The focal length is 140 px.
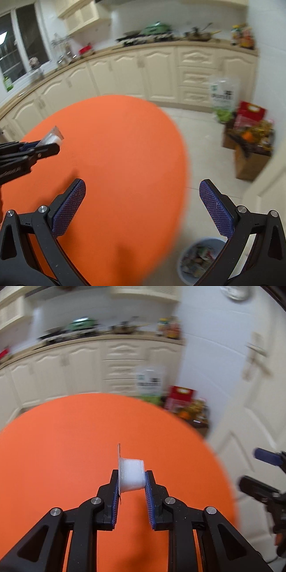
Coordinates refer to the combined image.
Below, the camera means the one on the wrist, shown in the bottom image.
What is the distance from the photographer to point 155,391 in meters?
1.518

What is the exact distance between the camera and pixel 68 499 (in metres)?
0.195

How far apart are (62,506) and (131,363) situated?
1.457 meters

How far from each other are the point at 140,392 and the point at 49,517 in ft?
5.050

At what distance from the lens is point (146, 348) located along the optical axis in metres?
1.296

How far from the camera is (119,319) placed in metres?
1.413

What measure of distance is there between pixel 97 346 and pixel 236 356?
1.221 meters

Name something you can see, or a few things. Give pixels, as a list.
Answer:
- round orange table (54, 451)
- small white plastic cup (132, 475)

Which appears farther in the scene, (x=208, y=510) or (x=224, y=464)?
(x=224, y=464)

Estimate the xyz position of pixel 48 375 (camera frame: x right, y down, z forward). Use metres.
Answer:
(-1.048, -0.635, 1.266)

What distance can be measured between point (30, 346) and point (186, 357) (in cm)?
207.8

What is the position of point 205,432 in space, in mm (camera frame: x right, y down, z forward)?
(509, 21, 1077)

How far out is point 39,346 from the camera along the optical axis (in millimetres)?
1105

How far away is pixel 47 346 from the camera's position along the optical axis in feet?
3.449

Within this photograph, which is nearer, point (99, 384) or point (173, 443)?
point (173, 443)

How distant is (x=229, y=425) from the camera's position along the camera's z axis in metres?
0.637

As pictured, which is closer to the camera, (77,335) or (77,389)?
(77,335)

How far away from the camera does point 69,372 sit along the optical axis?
132.1 cm
